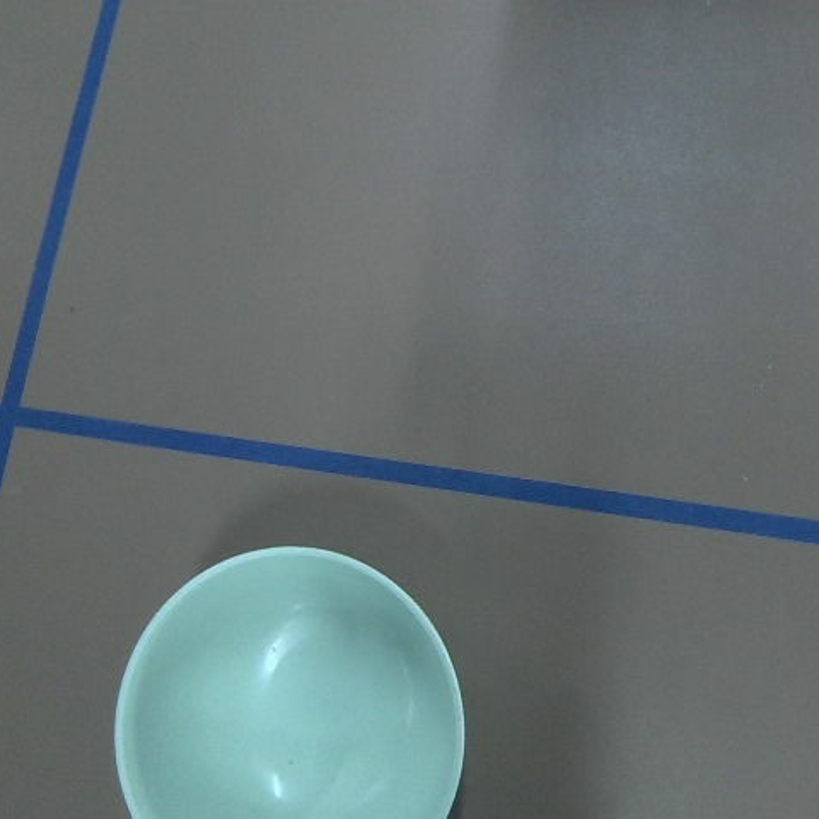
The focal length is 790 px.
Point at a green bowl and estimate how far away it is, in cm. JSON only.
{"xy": [290, 686], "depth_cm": 34.2}
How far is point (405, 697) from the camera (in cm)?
33.4
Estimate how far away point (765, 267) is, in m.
0.356
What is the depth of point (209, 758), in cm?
32.7
